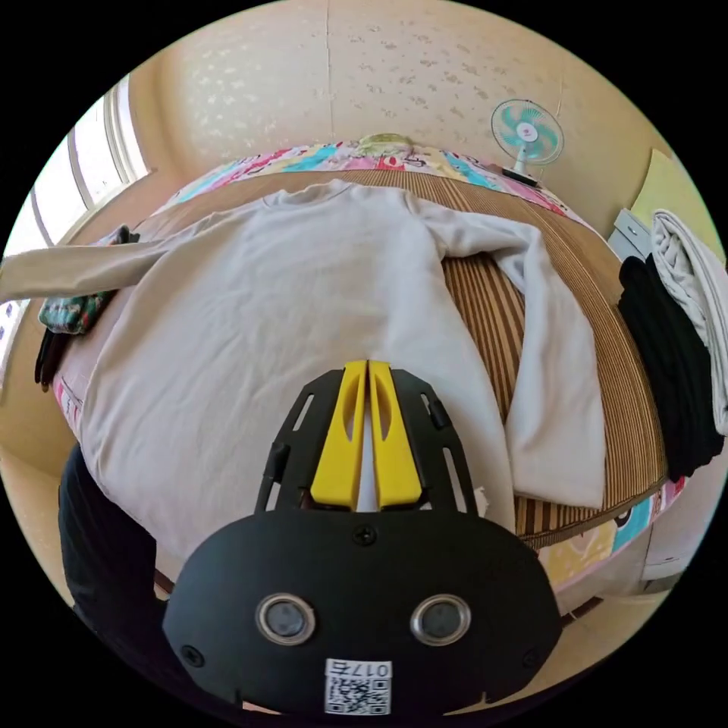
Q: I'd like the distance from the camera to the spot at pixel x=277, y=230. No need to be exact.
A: approx. 295 mm
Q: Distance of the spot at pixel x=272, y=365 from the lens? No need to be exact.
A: approx. 180 mm
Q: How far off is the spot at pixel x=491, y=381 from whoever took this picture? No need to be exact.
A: approx. 172 mm
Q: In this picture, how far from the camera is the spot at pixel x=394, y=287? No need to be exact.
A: approx. 222 mm
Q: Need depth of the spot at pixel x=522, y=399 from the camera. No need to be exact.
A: approx. 143 mm
